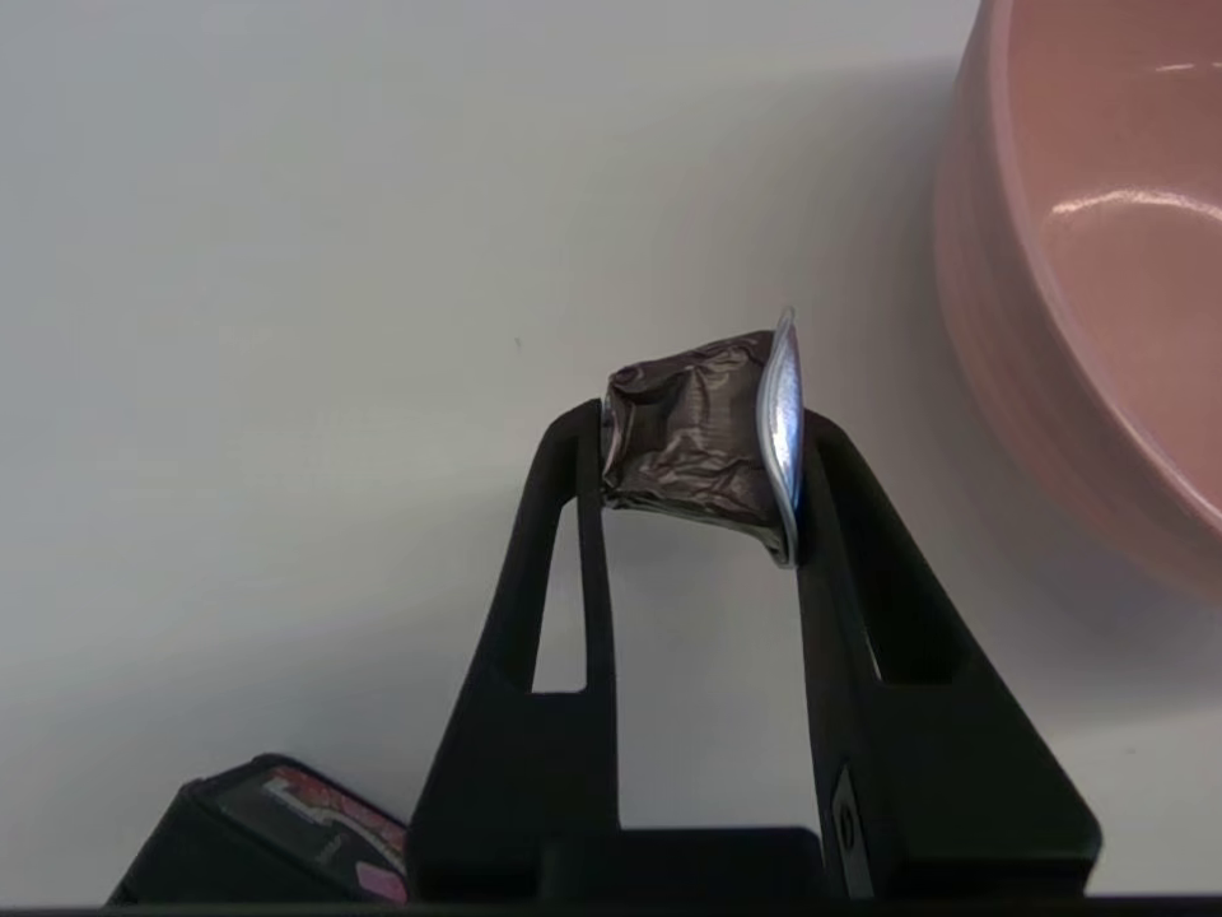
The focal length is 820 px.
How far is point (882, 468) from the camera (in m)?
0.182
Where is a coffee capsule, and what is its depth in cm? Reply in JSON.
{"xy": [690, 441], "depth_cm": 10.6}
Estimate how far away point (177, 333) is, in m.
0.178
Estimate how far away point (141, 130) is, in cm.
18.7
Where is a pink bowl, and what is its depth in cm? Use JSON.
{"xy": [1213, 293], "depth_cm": 18.2}
